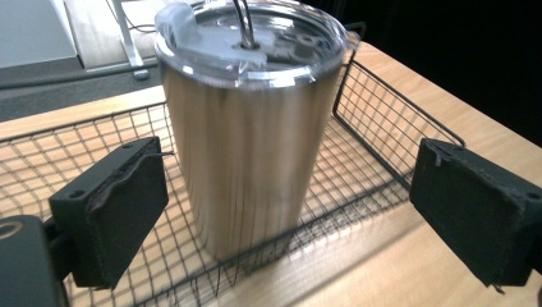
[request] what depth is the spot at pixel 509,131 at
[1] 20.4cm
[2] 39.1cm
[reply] 2
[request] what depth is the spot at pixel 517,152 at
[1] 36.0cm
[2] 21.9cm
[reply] 1
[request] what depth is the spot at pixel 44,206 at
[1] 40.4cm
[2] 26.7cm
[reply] 2
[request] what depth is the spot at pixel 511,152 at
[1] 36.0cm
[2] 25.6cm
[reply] 1
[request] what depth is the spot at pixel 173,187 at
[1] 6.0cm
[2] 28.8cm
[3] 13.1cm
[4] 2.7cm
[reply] 2
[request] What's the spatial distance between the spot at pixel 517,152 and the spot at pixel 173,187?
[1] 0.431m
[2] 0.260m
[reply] 1
